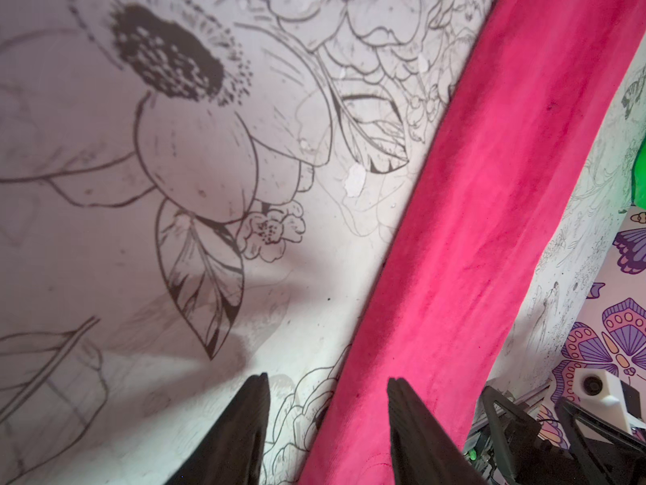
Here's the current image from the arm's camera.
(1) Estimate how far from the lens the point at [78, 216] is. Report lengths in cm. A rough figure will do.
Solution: 6
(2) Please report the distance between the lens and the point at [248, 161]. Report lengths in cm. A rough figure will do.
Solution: 8
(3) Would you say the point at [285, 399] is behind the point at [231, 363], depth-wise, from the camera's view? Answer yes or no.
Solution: yes
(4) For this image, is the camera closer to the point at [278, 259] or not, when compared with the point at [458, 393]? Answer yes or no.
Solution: yes
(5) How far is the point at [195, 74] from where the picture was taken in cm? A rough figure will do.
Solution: 7
